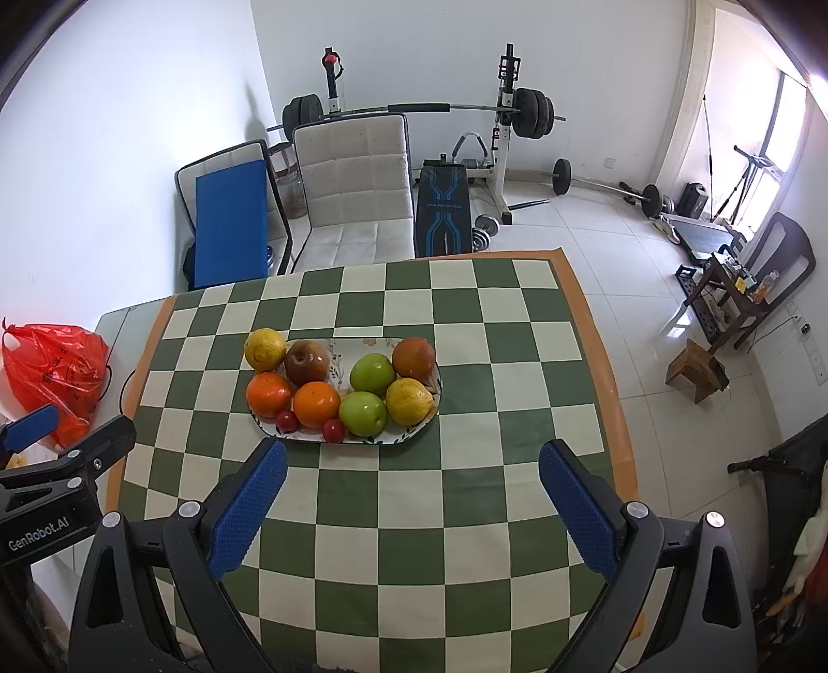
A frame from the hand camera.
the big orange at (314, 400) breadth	60 millimeters
